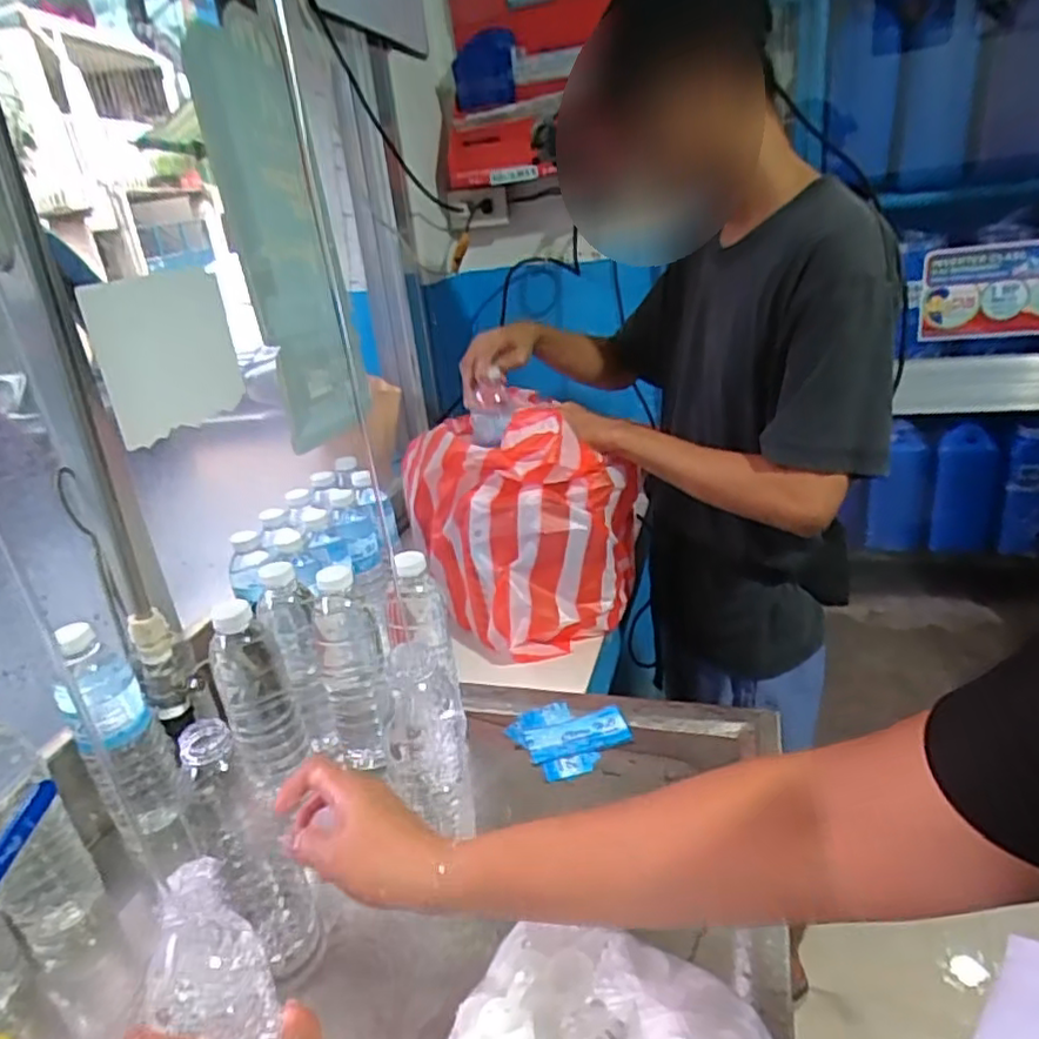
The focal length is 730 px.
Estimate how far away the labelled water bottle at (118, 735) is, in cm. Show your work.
Edges: (65, 626), (183, 863)
Actual span ≈ 23.0 cm
Span in pixels = √((183 - 65)² + (863 - 626)²) = 265 px
Distance = focal length × actual span / span in pixels = 730 × 23.0 / 265 = 63.4 cm
